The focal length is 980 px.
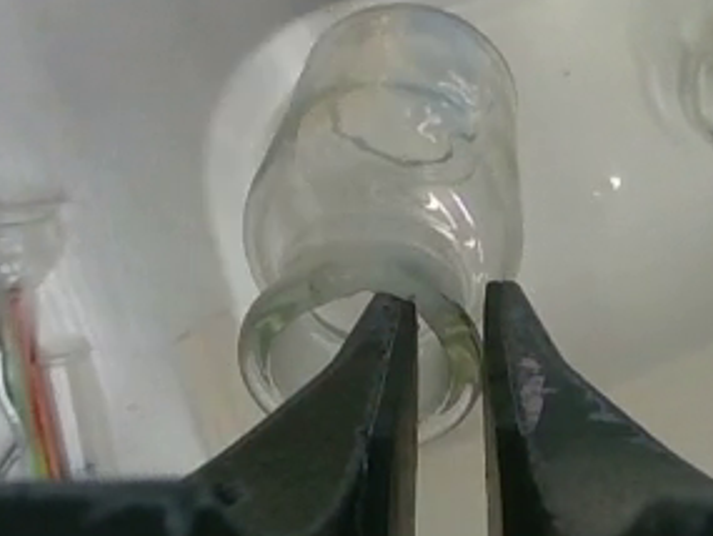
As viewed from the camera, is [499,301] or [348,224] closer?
[499,301]

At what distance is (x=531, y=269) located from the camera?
1.484ft

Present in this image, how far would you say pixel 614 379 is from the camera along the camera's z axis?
0.47 m

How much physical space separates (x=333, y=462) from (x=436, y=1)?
18.2 cm

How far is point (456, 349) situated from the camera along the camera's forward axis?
14.0cm

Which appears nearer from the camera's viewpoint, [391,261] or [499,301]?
[499,301]

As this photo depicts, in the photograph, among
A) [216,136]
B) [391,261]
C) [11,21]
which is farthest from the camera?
[11,21]

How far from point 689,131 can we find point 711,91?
0.02m

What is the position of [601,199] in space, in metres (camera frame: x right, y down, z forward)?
(0.115, -0.032, 0.450)

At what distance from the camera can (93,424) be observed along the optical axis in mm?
438

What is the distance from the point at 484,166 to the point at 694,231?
0.33m

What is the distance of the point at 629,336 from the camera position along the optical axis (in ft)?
1.53

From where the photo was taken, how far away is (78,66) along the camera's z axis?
1.331 ft

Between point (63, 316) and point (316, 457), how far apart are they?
362mm

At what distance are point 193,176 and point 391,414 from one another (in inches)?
13.29

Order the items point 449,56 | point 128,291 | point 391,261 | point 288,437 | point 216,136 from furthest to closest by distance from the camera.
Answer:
point 128,291, point 216,136, point 449,56, point 391,261, point 288,437

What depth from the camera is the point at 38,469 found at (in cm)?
43.6

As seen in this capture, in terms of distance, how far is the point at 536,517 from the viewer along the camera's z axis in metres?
0.07

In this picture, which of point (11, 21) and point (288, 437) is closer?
point (288, 437)

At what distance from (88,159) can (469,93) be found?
0.28 metres

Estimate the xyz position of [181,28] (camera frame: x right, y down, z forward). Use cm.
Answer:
(-7.2, -9.9, 40.8)

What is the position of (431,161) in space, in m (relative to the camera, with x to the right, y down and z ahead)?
(0.013, -0.018, 0.164)

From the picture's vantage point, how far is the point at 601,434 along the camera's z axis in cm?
8.7
